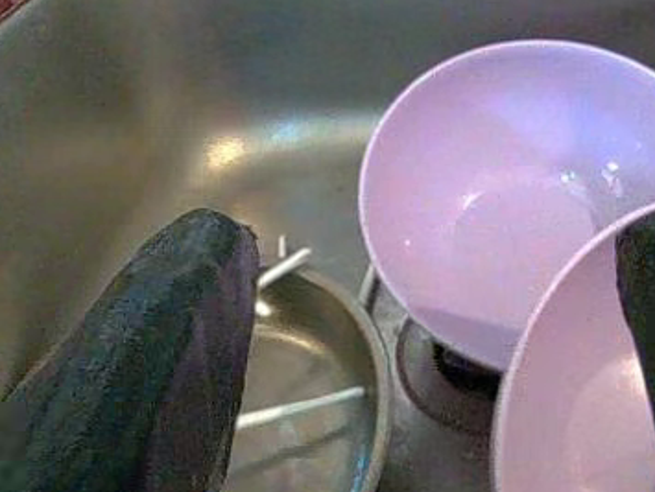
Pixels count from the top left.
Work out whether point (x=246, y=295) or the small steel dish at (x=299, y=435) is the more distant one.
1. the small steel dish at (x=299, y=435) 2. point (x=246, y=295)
1. the small steel dish at (x=299, y=435)
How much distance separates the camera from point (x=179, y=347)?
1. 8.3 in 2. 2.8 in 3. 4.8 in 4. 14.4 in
2. 2.8 in
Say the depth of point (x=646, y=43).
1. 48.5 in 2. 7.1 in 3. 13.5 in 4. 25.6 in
3. 13.5 in
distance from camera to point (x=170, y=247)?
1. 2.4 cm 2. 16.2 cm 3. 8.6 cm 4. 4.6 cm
3. 8.6 cm
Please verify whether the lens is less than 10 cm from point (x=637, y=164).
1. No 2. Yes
1. No
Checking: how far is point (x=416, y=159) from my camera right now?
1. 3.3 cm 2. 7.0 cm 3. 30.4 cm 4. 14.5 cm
3. 30.4 cm
